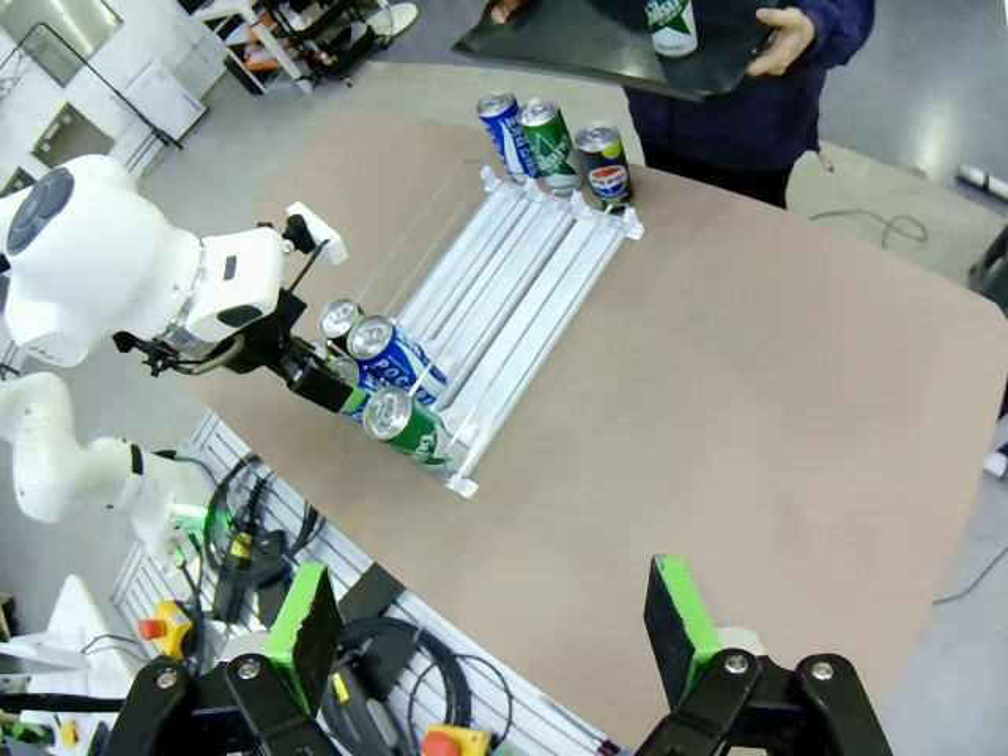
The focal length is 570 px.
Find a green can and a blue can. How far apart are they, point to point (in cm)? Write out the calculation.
Green can: at (397, 421), depth ≈ 51.2 cm
Blue can: at (498, 106), depth ≈ 64.9 cm
Gap in the image plane ≈ 38.9 cm
Depth gap = 64.9 - 51.2 = 13.7 cm
Distance = √(gap in the image plane² + depth gap²) = √(38.9² + 13.7²) = 41.2 cm
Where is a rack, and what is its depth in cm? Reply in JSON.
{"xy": [498, 298], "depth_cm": 69.1}
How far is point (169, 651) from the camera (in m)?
0.797
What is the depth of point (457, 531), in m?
0.606
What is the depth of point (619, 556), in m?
0.536
